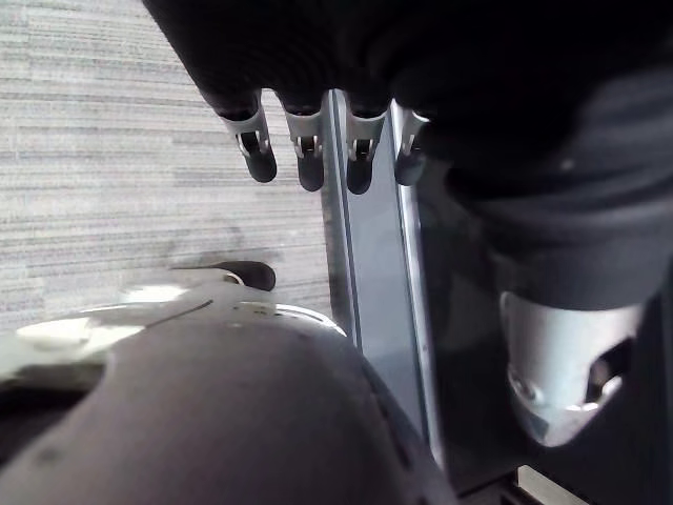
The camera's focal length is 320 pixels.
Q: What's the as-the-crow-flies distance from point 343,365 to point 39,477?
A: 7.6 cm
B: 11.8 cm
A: B: 11.8 cm
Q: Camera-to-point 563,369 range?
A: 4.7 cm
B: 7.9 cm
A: B: 7.9 cm
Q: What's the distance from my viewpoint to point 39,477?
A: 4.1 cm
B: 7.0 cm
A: B: 7.0 cm
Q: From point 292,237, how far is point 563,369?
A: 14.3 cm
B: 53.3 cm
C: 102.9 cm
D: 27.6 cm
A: B: 53.3 cm
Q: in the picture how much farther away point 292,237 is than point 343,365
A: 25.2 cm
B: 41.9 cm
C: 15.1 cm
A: B: 41.9 cm
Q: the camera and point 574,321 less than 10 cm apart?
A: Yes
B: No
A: A: Yes
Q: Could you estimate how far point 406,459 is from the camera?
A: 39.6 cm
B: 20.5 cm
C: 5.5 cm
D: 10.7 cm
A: D: 10.7 cm
